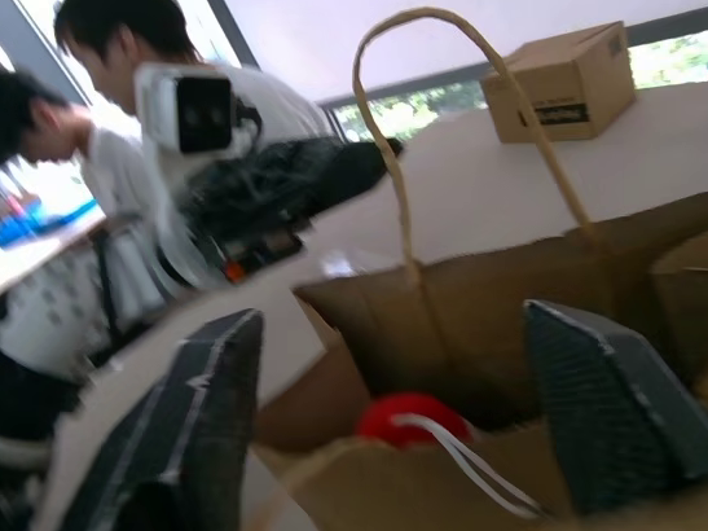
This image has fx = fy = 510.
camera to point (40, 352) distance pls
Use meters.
0.298
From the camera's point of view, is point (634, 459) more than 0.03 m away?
Yep
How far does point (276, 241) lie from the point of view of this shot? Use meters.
0.250
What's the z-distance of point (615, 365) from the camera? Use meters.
0.071
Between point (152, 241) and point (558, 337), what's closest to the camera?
point (558, 337)
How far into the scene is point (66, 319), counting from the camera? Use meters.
0.299
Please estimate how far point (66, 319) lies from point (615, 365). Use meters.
0.309
